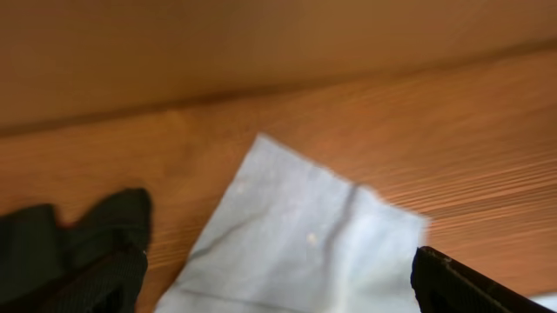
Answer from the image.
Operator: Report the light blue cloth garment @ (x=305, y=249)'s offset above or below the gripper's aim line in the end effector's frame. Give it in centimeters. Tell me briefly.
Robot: You'd move 13.3 centimeters down.
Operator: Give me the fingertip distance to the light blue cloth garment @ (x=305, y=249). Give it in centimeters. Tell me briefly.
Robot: It's 19.6 centimeters.
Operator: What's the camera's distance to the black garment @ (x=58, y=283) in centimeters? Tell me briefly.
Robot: Depth: 6.4 centimeters.
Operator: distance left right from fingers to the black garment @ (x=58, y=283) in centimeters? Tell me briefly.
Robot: Close to 4.9 centimeters left.
